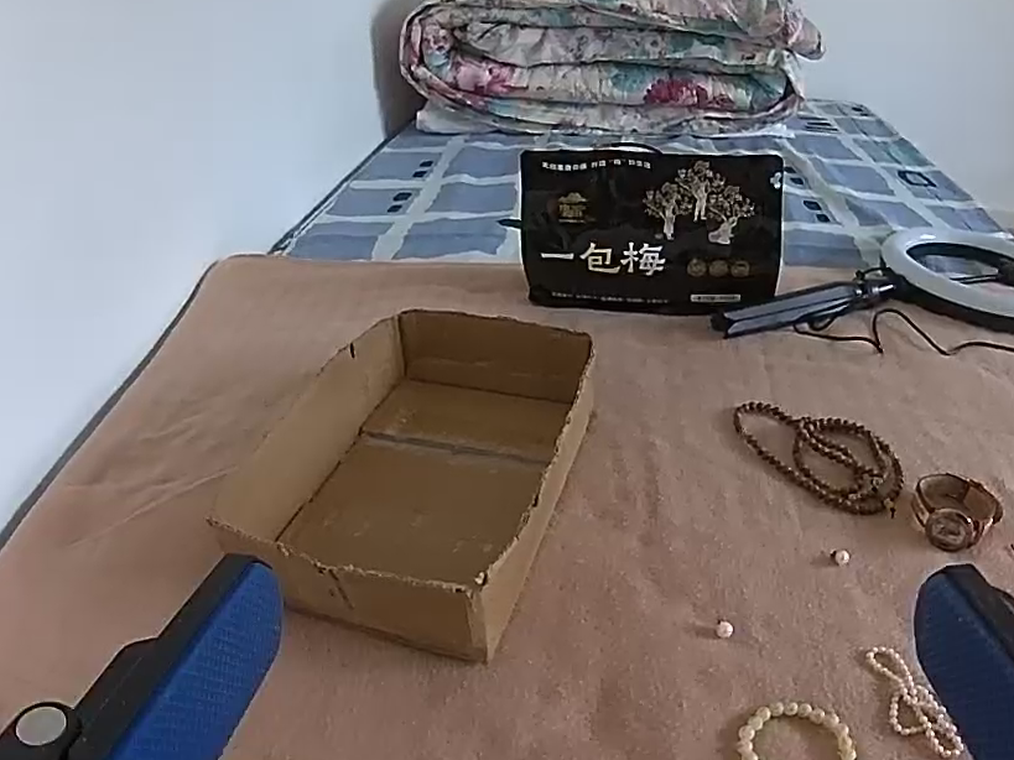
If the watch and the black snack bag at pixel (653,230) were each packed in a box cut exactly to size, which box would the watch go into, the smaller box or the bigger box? the smaller box
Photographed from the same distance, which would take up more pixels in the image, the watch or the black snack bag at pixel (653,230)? the black snack bag
